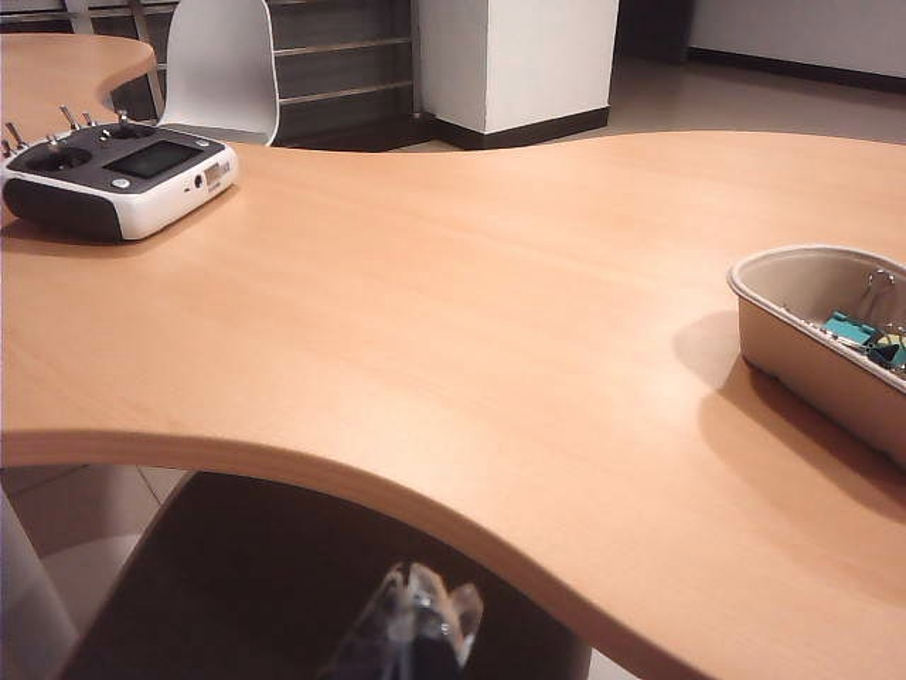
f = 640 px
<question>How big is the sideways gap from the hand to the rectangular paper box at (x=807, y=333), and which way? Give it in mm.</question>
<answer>176 mm to the right</answer>
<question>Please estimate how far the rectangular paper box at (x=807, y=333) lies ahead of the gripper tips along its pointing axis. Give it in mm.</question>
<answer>approx. 217 mm</answer>
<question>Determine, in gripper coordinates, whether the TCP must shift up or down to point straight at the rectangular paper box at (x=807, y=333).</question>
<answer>down</answer>
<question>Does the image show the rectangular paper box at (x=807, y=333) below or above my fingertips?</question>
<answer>above</answer>
